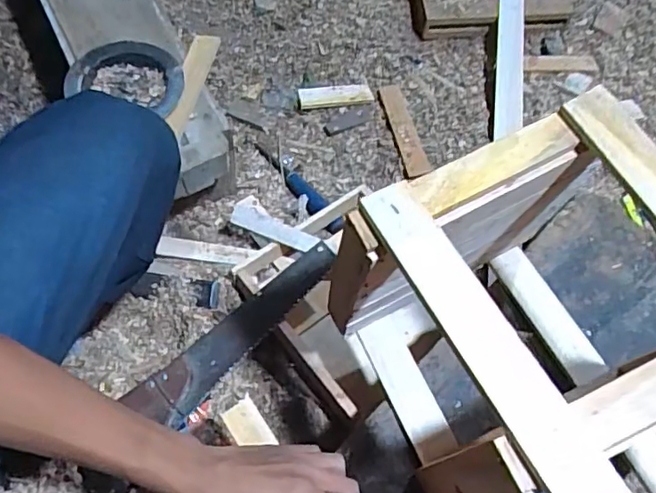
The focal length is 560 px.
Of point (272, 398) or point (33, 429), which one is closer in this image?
point (33, 429)

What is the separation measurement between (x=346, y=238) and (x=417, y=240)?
4.9 centimetres

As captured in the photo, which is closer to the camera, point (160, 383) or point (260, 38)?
point (160, 383)

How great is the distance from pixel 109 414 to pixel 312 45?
2.253 ft

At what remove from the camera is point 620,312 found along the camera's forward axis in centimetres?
57.8

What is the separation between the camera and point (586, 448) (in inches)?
11.93

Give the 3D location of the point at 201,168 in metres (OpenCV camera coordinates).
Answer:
(-0.134, -0.082, 0.589)

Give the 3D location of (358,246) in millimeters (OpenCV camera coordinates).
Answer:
(20, 0, 372)

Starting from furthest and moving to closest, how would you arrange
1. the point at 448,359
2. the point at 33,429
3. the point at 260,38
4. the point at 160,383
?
the point at 260,38 > the point at 160,383 > the point at 448,359 > the point at 33,429

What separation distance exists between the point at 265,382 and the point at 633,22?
83.4 cm

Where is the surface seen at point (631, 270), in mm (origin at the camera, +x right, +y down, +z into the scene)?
(311, 24, 598)

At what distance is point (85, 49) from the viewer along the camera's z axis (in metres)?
0.627

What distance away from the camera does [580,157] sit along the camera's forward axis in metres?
0.416

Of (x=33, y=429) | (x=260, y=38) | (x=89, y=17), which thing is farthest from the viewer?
(x=260, y=38)

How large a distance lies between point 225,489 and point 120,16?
1.858 ft

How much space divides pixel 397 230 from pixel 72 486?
1.452 ft

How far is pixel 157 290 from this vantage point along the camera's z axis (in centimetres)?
65.2

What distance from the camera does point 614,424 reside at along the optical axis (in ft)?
1.032

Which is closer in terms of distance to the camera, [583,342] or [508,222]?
[508,222]

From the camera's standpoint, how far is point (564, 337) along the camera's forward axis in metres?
0.550

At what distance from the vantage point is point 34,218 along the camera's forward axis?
412 mm

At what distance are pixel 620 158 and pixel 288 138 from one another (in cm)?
50.7

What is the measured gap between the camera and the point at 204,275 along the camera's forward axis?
0.668m
